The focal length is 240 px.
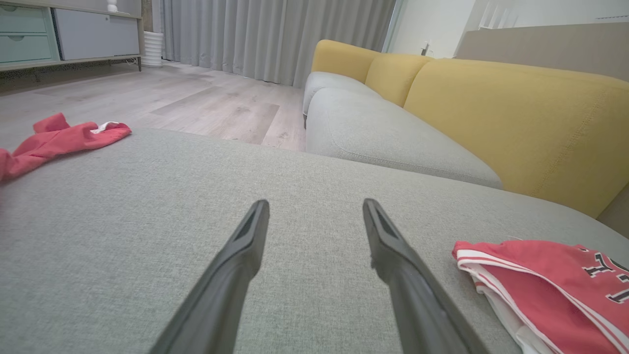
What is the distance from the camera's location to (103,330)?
0.14m

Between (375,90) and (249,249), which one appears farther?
(375,90)

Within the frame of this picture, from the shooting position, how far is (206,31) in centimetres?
316.3

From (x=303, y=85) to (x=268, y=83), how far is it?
1.719 ft

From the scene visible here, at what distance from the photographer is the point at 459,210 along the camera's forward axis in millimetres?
353

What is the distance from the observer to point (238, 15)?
3.07 meters

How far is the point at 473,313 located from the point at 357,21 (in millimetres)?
3834

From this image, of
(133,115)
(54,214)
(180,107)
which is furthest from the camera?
(180,107)

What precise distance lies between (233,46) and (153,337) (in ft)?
12.77

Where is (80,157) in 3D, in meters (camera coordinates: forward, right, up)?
(0.303, -0.311, 0.042)

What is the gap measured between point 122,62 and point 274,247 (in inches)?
135.11

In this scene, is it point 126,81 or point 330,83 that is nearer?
point 330,83

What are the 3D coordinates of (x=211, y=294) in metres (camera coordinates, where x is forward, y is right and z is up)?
(0.063, -0.028, -0.028)

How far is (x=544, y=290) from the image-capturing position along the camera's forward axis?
7.87 inches

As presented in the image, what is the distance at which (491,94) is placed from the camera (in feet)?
2.93

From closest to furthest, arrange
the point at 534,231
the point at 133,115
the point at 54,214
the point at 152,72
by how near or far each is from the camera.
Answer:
the point at 54,214, the point at 534,231, the point at 133,115, the point at 152,72

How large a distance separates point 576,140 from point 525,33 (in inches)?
33.94

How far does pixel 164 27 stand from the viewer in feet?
10.18

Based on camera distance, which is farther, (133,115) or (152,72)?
(152,72)

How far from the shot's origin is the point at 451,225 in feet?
1.02

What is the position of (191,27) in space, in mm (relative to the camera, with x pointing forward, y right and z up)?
(3128, -1672, 2172)

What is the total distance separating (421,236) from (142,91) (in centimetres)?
230.2

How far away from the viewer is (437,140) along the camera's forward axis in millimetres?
847
